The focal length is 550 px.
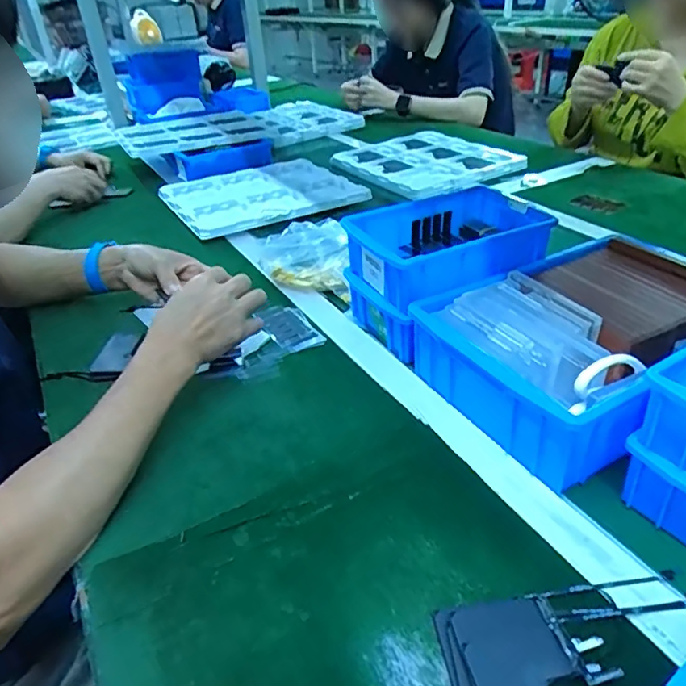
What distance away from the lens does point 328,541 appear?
40.0 cm

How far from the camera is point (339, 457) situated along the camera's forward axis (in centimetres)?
47.1

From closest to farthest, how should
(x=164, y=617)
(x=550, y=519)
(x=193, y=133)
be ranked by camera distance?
1. (x=164, y=617)
2. (x=550, y=519)
3. (x=193, y=133)

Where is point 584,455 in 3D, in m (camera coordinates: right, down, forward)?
(0.182, 0.085, 0.412)

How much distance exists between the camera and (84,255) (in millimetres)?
705

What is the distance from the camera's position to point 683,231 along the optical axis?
2.689 feet

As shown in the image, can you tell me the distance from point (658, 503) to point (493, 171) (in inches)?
33.63

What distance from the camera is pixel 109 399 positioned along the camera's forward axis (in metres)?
0.446

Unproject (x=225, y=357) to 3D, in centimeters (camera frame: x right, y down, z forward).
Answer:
(-12.9, 1.6, 60.2)

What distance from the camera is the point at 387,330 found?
597 millimetres

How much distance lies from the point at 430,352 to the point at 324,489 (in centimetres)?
17.1

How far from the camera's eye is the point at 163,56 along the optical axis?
1.802 m

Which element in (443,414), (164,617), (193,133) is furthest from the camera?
(193,133)

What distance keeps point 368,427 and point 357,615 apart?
7.22 inches

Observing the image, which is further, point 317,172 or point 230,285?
point 317,172

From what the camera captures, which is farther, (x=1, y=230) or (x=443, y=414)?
(x=1, y=230)

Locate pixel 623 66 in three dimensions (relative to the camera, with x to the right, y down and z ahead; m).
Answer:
(0.538, -0.530, 1.050)

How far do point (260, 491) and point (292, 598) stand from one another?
10.0 cm

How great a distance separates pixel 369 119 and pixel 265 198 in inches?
27.76

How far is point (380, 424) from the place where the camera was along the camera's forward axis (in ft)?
1.666

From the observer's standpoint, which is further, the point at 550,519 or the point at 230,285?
the point at 230,285

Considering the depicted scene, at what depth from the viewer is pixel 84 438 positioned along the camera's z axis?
0.419 metres

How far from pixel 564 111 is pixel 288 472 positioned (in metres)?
1.272
